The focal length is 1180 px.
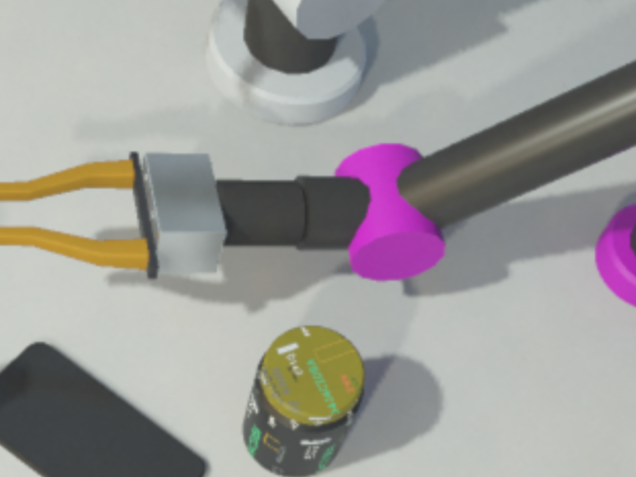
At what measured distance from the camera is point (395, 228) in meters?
0.836

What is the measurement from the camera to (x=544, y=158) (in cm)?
80.7

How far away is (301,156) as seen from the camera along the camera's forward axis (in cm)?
101.1

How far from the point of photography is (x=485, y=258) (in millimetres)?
986

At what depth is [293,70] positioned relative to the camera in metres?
1.007

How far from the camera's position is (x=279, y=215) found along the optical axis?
83.4 centimetres

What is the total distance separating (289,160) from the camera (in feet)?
3.302

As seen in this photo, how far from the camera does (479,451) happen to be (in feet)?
2.918

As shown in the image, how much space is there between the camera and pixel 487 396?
916 millimetres
